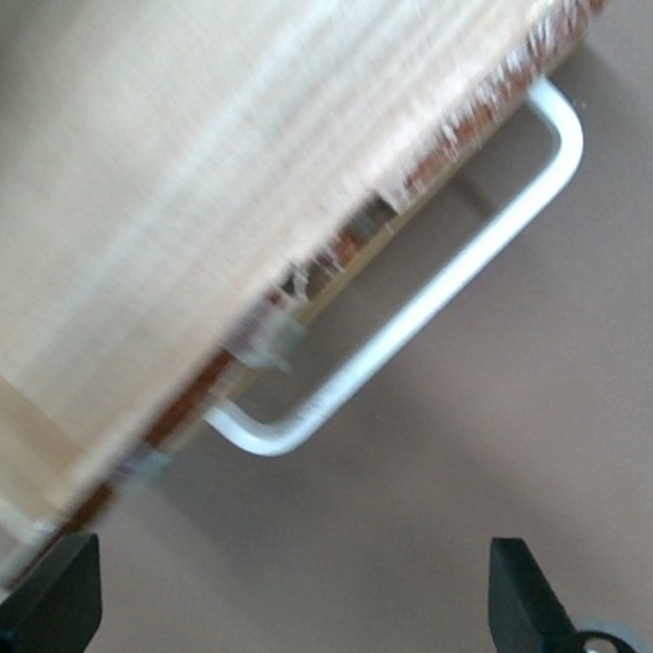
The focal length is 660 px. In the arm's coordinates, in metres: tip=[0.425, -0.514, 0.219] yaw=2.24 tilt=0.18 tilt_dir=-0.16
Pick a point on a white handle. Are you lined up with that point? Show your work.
White handle: at (276, 438)
Going straight down, the gripper lands at: (372, 328)
Gap right in the image ≈ -0.024 m
Gap up in the image ≈ -0.006 m
Image right, in the arm's axes = (cos(yaw), sin(yaw)) = (cos(2.24), sin(2.24)) = (-0.620, 0.784)
Image up, in the arm's axes = (-sin(yaw), cos(yaw)) = (-0.784, -0.620)
Move = gap right · image right + gap up · image up = -0.024 · (-0.620, 0.784) + (-0.006) · (-0.784, -0.620) = (0.020, -0.015) m
Target = tip + move = (0.425, -0.514) + (0.020, -0.015) = (0.445, -0.529) m
Length of the move = √(0.020² + (-0.015)²) = 0.025 m
Lined up (within 0.02 m)? 0.025 ≥ 0.02, so no
